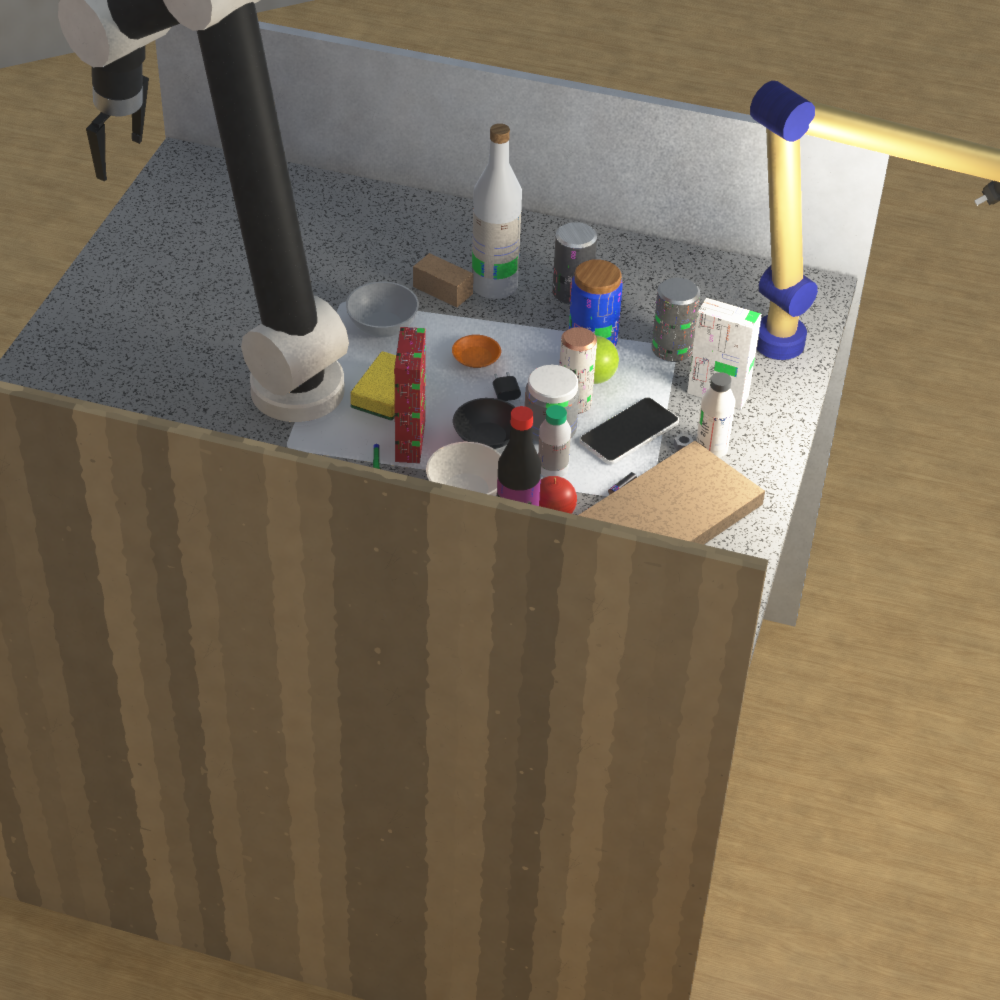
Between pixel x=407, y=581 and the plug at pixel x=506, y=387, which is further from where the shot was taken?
The plug at pixel x=506, y=387.
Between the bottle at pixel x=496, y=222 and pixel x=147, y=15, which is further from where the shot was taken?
The bottle at pixel x=496, y=222.
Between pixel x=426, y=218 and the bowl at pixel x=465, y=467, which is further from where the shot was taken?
Pixel x=426, y=218.
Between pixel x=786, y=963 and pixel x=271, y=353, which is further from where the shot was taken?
Pixel x=786, y=963.
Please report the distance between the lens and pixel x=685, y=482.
2.90 m.
